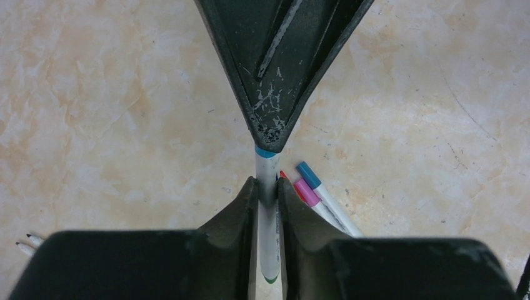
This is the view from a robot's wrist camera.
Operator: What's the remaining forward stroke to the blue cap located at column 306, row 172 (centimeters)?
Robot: The blue cap located at column 306, row 172 is 8.4 cm ahead.
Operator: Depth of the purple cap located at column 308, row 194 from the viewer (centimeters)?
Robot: Maybe 28.3 cm.
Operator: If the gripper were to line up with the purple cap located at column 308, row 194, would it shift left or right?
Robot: I'm going with right.
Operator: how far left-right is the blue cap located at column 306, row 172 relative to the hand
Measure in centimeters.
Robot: I'd say 3.9 cm to the right.
